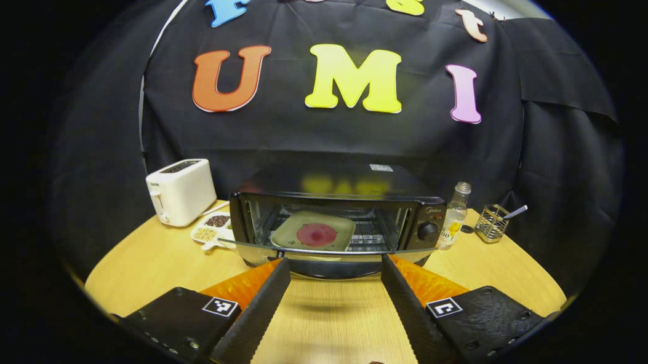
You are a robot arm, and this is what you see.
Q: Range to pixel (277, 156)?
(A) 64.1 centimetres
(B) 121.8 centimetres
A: A
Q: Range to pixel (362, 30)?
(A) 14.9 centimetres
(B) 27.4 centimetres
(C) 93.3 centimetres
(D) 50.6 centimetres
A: D
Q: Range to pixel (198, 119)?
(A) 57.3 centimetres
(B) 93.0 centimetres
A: A
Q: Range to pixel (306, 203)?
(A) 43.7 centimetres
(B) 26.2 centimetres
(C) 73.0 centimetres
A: B
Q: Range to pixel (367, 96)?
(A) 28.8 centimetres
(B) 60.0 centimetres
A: B
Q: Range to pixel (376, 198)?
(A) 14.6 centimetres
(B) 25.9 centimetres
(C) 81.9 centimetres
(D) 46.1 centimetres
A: B
